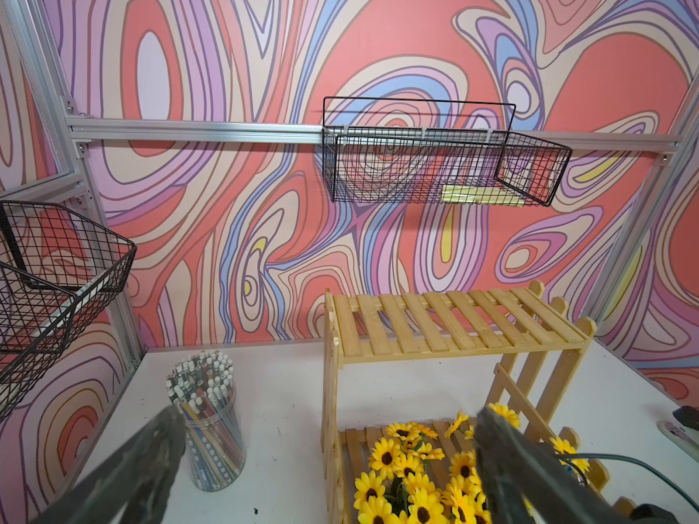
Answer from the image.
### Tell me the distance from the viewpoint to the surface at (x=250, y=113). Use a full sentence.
The camera sees the surface at (x=250, y=113) at a depth of 51.8 centimetres.

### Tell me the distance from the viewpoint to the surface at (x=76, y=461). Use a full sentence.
The camera sees the surface at (x=76, y=461) at a depth of 47.9 centimetres.

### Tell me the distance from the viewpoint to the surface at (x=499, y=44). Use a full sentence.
The camera sees the surface at (x=499, y=44) at a depth of 56.7 centimetres.

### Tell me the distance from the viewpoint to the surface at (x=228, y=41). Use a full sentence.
The camera sees the surface at (x=228, y=41) at a depth of 46.7 centimetres.

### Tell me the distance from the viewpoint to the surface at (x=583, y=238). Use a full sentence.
The camera sees the surface at (x=583, y=238) at a depth of 80.0 centimetres.

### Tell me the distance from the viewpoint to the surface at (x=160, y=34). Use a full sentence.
The camera sees the surface at (x=160, y=34) at a depth of 44.0 centimetres.

